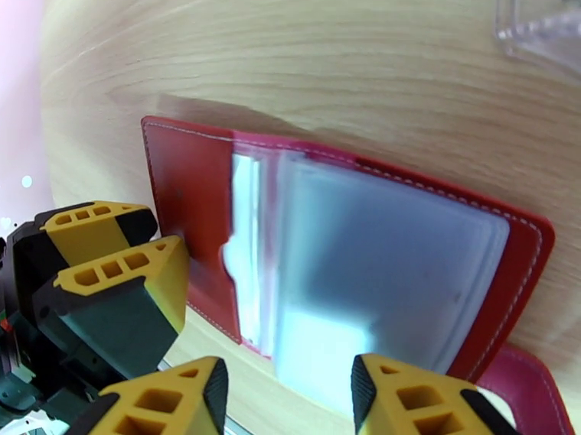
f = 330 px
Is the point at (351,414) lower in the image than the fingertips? yep
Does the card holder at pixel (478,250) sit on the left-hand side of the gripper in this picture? nope
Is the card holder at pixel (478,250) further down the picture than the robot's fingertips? nope
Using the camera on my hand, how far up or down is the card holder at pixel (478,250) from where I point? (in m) 0.046 m up
